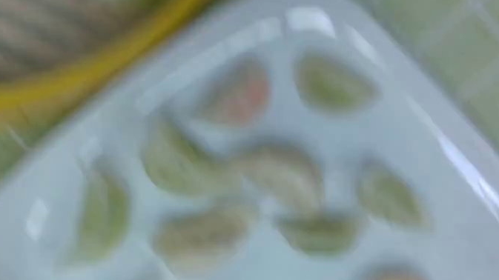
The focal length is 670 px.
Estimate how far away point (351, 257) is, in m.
0.347
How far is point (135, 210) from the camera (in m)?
0.323
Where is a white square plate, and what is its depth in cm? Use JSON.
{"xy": [485, 255], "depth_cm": 35.8}
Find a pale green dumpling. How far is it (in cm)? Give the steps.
Location: (336, 90)
Edges: (295, 69), (366, 104)
Size in the image = √((366 - 295)² + (104 - 69)²) = 79 px
Actual size ≈ 4.2 cm
Depth = focal length × actual size / size in the image = 670 × 4.2 / 79 = 35.6 cm
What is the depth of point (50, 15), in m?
0.305
